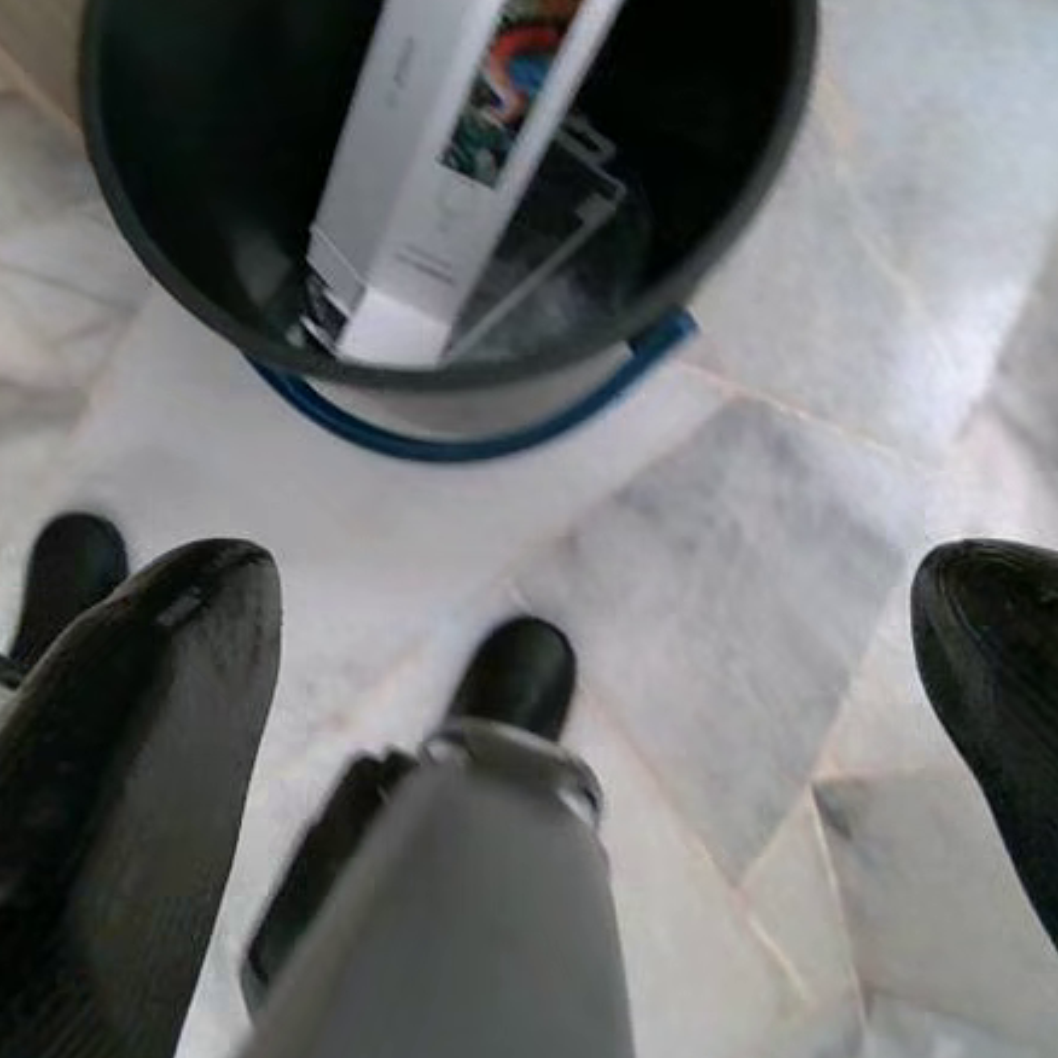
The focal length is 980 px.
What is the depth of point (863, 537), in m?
0.597
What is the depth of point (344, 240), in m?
0.553
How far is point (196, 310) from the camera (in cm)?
34.6
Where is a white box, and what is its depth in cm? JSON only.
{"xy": [496, 15], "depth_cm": 43.5}
